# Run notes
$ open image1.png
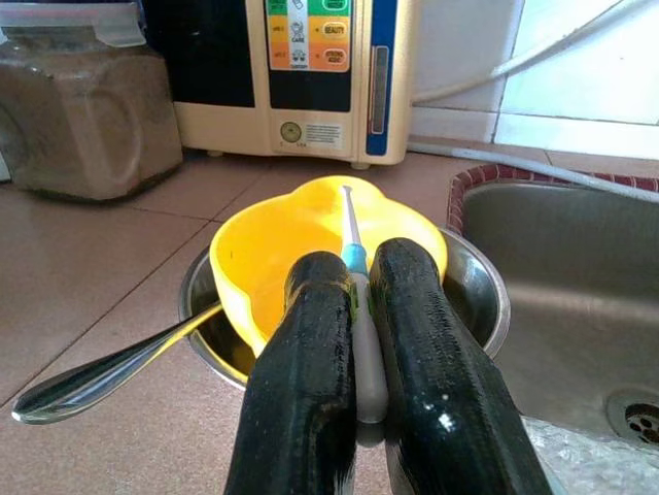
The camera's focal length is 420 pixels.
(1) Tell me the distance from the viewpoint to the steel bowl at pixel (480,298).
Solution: 21.2 cm
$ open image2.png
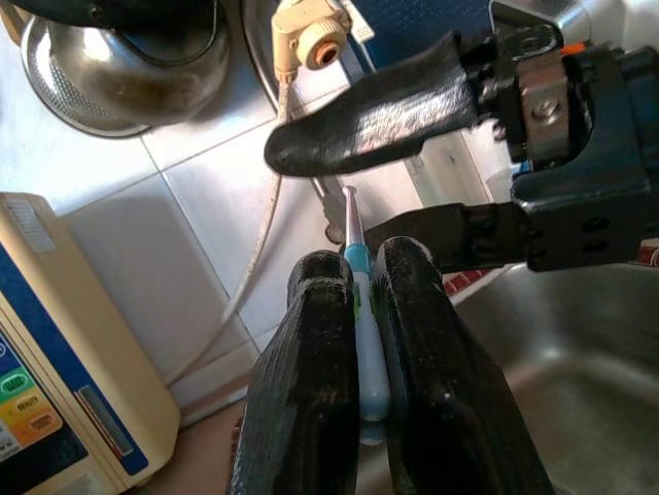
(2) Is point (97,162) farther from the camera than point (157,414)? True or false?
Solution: True
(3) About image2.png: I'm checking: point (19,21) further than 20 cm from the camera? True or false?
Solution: True
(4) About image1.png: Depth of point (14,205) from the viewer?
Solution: 33.8 cm
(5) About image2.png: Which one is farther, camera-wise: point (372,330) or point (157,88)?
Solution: Point (157,88)
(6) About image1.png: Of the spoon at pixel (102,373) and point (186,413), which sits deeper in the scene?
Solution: Point (186,413)
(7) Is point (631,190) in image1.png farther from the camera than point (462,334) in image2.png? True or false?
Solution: True
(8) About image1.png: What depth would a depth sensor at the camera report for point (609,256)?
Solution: 42.9 cm
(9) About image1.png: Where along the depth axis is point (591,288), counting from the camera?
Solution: 45.2 cm
